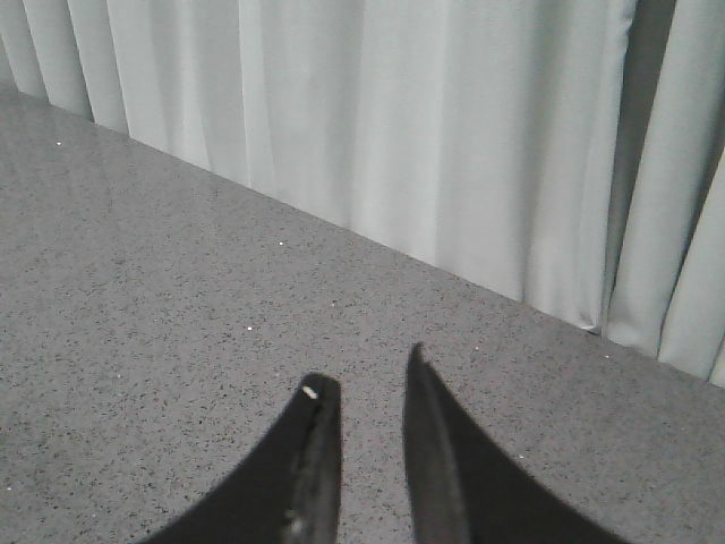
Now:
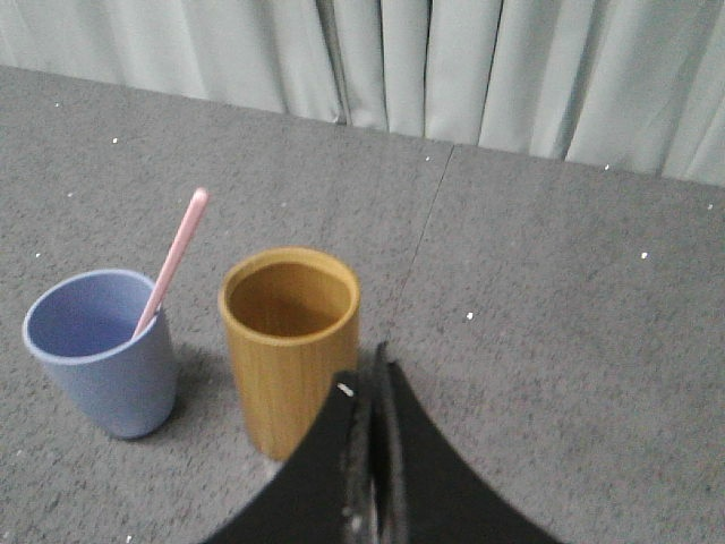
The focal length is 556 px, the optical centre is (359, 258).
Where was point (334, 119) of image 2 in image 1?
[586, 326]
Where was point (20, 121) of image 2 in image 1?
[242, 256]
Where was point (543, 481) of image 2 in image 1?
out of view
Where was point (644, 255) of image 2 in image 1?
out of view
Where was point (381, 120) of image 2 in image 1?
[650, 345]
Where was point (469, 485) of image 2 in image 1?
on the gripper
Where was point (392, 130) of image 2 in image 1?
[663, 361]
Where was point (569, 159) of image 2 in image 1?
out of view
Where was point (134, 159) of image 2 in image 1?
[349, 334]
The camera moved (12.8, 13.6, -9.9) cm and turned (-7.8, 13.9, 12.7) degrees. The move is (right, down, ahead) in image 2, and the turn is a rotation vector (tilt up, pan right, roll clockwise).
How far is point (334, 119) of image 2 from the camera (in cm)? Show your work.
Match in image 1: (586, 326)
Lens distortion: small
Without the rotation = (586, 326) rotated by (7.8, -13.9, -12.7) degrees = (441, 215)
Parallax in x = 441 - 334 = 107 px
Pixels from centre = 441 - 359 = 82 px
Depth = (focal length · move right - pixels from centre · move ahead) / parallax = (556 · 12.8 - 82 · (-9.9)) / 107 = (7116.8 - (-811.8)) / 107 = 7928.6 / 107 = 74.1 cm
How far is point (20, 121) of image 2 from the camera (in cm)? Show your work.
Match in image 1: (242, 256)
Lens distortion: small
Without the rotation = (242, 256) rotated by (7.8, -13.9, -12.7) degrees = (84, 221)
Parallax in y = 221 - 121 = 100 px
Pixels from centre = 221 - 258 = -37 px
Depth = (focal length · move down - pixels from centre · move ahead) / parallax = (556 · 13.6 - (-37) · (-9.9)) / 100 = (7561.6 - 366.3) / 100 = 7195.3 / 100 = 72.0 cm
